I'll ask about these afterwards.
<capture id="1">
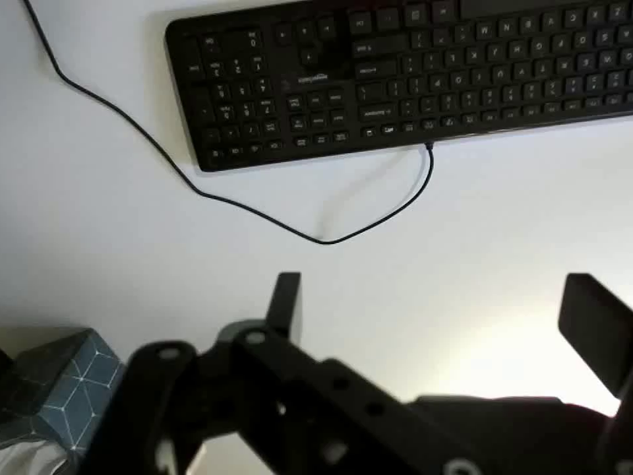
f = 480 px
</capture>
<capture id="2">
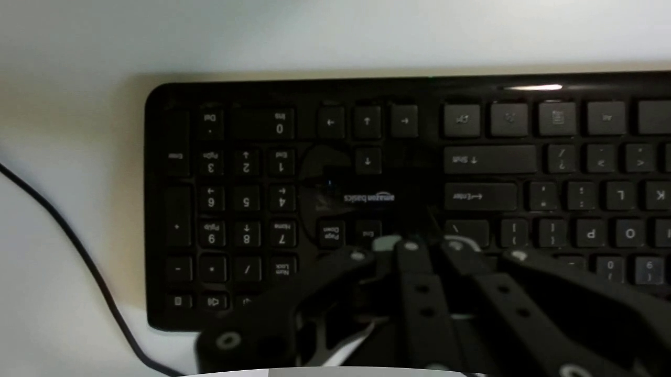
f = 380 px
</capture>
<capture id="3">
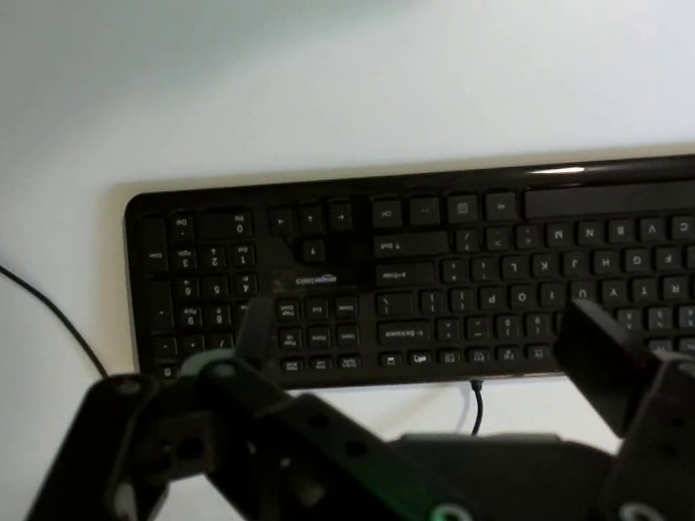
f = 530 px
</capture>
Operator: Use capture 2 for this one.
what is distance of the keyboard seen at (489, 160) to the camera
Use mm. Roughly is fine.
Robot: 196 mm
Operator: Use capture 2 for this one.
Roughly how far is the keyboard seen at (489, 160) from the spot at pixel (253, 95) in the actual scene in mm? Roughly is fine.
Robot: 128 mm
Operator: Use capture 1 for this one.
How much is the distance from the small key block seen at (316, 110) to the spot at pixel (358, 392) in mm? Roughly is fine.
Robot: 392 mm
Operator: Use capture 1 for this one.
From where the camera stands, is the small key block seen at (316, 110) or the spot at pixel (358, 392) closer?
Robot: The spot at pixel (358, 392)
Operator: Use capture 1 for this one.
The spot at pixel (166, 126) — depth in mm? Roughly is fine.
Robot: 481 mm
